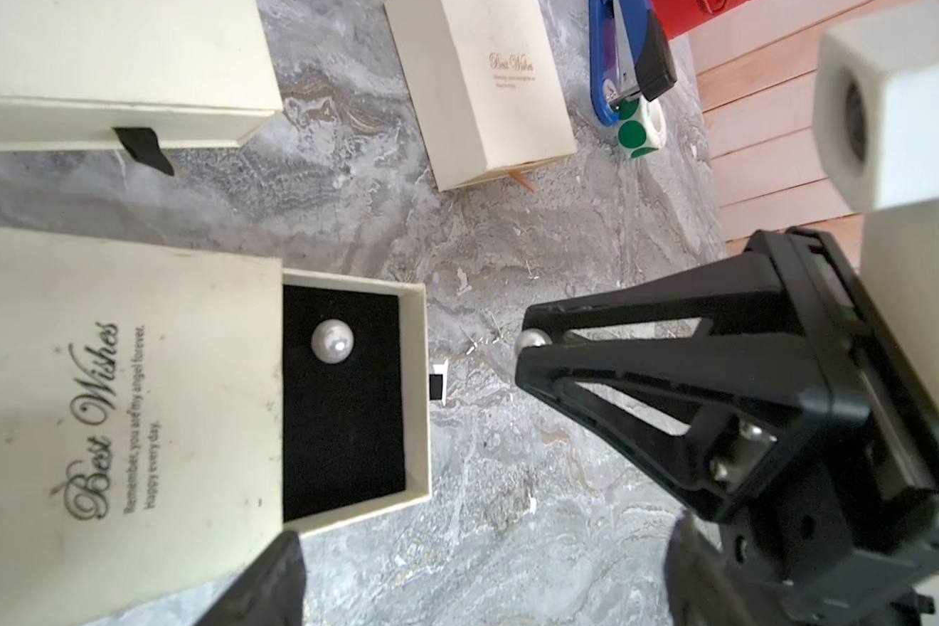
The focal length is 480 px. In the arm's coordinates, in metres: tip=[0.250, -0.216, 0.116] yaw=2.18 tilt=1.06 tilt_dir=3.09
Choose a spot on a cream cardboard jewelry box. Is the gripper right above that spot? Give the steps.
Cream cardboard jewelry box: at (73, 385)
Going straight down, the gripper lands at: (292, 503)
Error right in the picture ~ -0.061 m
Error up in the picture ~ 0.029 m
Picture right, in the arm's axes = (cos(yaw), sin(yaw)) = (cos(2.18), sin(2.18)) = (-0.572, 0.820)
Picture up, in the arm's axes = (-sin(yaw), cos(yaw)) = (-0.820, -0.572)
Move = error right * picture right + error up * picture up = -0.061 * (-0.572, 0.820) + 0.029 * (-0.820, -0.572) = (0.011, -0.067) m
Target = tip + move = (0.250, -0.216) + (0.011, -0.067) = (0.261, -0.283) m
Length of the move = sqrt(0.011**2 + (-0.067)**2) = 0.068 m
Lined up (within 0.02 m)? 0.068 >= 0.02, so no
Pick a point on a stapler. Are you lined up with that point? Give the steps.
Stapler: at (628, 42)
Going straight down, the gripper lands at: (292, 503)
Error right in the picture ~ 0.237 m
Error up in the picture ~ 0.302 m
Picture right, in the arm's axes = (cos(yaw), sin(yaw)) = (cos(2.18), sin(2.18)) = (-0.572, 0.820)
Picture up, in the arm's axes = (-sin(yaw), cos(yaw)) = (-0.820, -0.572)
Move = error right * picture right + error up * picture up = 0.237 * (-0.572, 0.820) + 0.302 * (-0.820, -0.572) = (-0.383, 0.022) m
Target = tip + move = (0.250, -0.216) + (-0.383, 0.022) = (-0.133, -0.194) m
Length of the move = sqrt((-0.383)**2 + 0.022**2) = 0.384 m
Lined up (within 0.02 m)? 0.384 >= 0.02, so no
